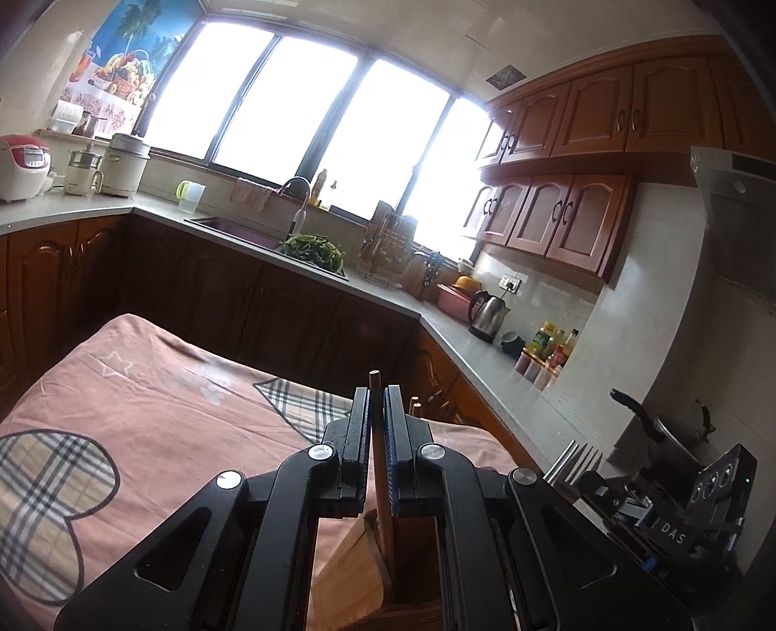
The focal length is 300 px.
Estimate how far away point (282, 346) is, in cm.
130.8
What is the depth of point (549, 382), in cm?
95.5
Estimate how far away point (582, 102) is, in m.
0.807
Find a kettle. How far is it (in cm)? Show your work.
Pixel: (486, 321)
Endpoints: (469, 304), (502, 322)
Span in pixels = sqrt((502 - 469)^2 + (322 - 304)^2) = 38 px
Real span: about 19.5 cm
Depth = focal length * real span / span in pixels = 300 * 19.5 / 38 = 153.9 cm
